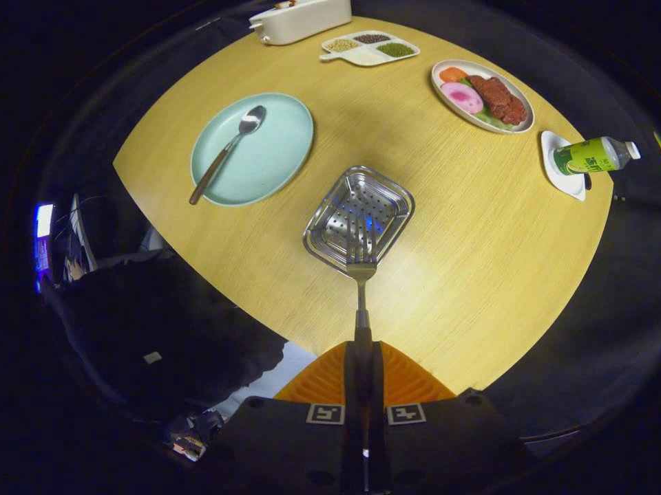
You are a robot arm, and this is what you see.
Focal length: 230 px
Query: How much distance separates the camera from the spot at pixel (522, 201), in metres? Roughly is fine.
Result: 0.25 m
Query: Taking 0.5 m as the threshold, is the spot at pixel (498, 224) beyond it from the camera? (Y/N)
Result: N
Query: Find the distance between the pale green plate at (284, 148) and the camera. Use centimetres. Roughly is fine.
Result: 29 cm
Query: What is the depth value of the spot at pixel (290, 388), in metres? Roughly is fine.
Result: 0.08 m
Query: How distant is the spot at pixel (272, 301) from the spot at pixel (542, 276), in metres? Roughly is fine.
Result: 0.45 m
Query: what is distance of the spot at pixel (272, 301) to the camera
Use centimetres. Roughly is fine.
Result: 33 cm
